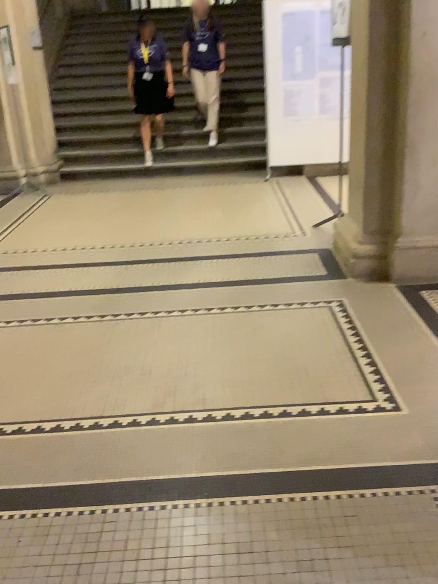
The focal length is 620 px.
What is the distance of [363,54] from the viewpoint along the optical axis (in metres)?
3.74

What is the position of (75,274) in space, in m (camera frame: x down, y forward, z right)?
(-0.12, 4.49, -1.04)

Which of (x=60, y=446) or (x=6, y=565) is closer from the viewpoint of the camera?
(x=6, y=565)

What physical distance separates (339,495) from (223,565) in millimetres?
490

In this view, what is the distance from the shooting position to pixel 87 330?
11.7 ft

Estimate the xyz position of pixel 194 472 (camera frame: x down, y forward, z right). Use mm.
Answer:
(665, 2298, -89)

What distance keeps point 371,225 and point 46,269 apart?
2.37m

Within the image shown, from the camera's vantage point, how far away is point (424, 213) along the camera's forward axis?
3809 mm

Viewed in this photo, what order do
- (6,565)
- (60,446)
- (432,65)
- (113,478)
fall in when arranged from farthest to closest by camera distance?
(432,65) > (60,446) > (113,478) > (6,565)

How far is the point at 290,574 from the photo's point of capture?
1822 millimetres

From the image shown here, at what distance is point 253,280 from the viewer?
4181 mm

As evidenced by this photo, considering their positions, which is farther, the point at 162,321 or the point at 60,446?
the point at 162,321

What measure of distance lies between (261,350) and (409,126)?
5.36ft

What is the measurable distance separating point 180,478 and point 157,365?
920 millimetres

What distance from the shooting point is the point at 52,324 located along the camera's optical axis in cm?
368

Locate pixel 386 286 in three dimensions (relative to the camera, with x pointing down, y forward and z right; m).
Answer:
(-0.03, 3.93, 1.06)

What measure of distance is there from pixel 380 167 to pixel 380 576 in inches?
107

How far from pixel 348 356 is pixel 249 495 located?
3.69 feet

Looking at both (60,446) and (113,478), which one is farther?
(60,446)

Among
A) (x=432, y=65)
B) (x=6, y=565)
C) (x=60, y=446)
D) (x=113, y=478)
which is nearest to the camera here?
(x=6, y=565)

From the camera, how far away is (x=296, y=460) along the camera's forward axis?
2.32 m

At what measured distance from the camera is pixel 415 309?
11.7 feet

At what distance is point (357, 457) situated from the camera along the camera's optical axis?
2.31 metres
